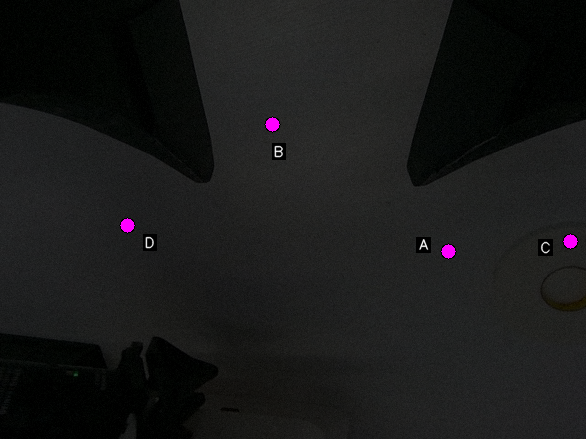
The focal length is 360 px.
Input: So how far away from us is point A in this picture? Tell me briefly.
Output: Depth: 12.5 inches.
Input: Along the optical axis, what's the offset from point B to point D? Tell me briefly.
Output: Just about 3.4 inches.
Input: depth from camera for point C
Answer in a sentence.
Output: The camera is 11.1 inches from point C.
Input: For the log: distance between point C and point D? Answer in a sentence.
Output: That's roughly 16.9 inches.
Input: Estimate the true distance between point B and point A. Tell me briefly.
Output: Roughly 7.6 inches in a straight line.
